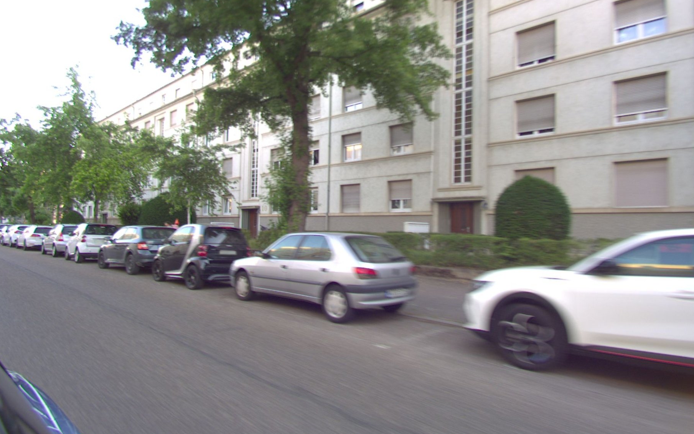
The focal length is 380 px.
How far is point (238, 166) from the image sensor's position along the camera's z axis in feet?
102

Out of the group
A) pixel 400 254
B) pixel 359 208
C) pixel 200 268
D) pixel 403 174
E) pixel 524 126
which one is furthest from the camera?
pixel 359 208

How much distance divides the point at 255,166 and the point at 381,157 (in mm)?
12824

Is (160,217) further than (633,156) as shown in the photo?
Yes

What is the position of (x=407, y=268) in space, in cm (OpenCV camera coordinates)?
(100, 81, 630)

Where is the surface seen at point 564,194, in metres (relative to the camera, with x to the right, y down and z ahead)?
(6.07, -0.62, 10.67)

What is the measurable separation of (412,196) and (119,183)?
20.6m

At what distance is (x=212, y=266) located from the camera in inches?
350

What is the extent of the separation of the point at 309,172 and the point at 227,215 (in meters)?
20.5

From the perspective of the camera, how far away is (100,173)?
26.4 m

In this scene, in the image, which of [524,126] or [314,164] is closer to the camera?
[314,164]

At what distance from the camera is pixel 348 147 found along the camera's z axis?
78.3 feet

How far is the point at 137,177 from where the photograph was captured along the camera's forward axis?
3152 centimetres

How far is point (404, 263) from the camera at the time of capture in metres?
6.31

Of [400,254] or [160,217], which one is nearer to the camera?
[400,254]

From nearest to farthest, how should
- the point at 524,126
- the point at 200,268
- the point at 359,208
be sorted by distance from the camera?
the point at 200,268 < the point at 524,126 < the point at 359,208

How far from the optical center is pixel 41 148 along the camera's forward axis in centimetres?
2793

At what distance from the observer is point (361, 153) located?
882 inches

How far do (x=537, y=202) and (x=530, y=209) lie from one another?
0.24 metres

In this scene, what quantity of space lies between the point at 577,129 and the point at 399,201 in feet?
30.0

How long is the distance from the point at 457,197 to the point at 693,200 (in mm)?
8360

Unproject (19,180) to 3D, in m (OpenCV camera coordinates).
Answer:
(-36.67, -3.92, 42.84)

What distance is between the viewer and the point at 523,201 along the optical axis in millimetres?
10646
